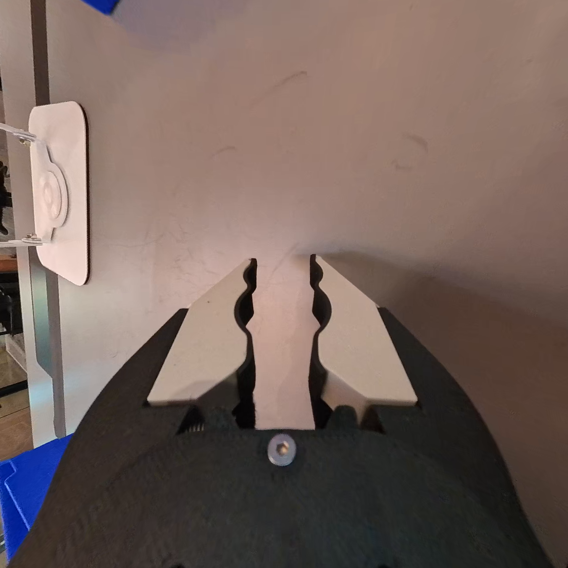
<question>Could you estimate how far the white plate at (61, 190) is from the camera in millimetres?</question>
<answer>312 millimetres.</answer>
<question>Need depth of point (564, 106) from the camera. Use millimetres.</question>
<answer>Looks like 99 millimetres.</answer>
<question>For this image, determine the depth of the bare pale wall at (338, 123). Use millimetres.</question>
<answer>That's 143 millimetres.</answer>
<question>Give the range difference of point (277, 39) relative to point (484, 269). Use millimetres.</question>
<answer>37 millimetres behind.</answer>
<question>Need depth of point (157, 375) from the camera. Use millimetres.</question>
<answer>About 68 millimetres.</answer>
<question>I'd like the distance from the camera to point (487, 293). Use millimetres.</question>
<answer>Close to 118 millimetres.</answer>
<question>What depth would a depth sensor at the camera report for point (12, 441) in millimetres?</question>
<answer>The depth is 2310 millimetres.</answer>
